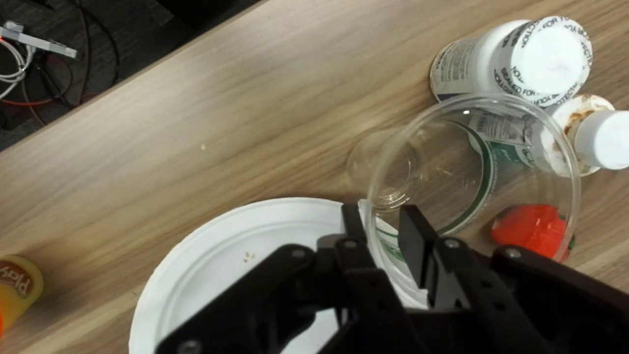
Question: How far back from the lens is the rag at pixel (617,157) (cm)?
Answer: not in the image

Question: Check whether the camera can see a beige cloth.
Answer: nope

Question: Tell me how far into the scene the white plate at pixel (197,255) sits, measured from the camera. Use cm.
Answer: 23.2 centimeters

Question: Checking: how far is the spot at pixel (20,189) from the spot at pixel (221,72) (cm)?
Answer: 15.0 centimeters

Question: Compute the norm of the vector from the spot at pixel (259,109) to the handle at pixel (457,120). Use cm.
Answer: not in this picture

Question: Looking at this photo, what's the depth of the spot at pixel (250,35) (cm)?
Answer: 22.7 centimeters

